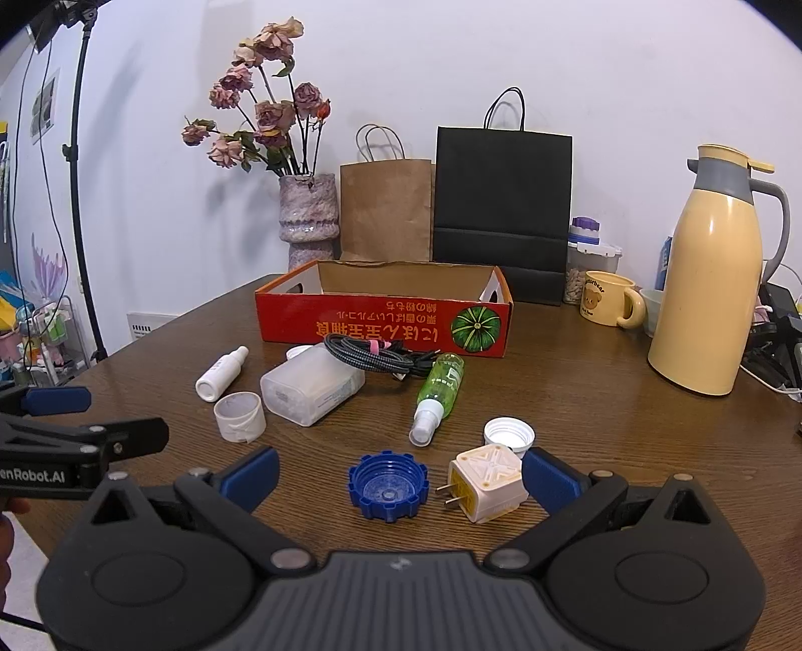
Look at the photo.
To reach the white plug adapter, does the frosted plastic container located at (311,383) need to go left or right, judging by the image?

right

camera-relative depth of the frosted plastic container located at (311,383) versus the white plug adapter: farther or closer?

farther

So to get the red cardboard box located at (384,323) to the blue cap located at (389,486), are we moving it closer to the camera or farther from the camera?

closer

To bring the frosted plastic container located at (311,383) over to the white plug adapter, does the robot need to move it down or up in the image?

down

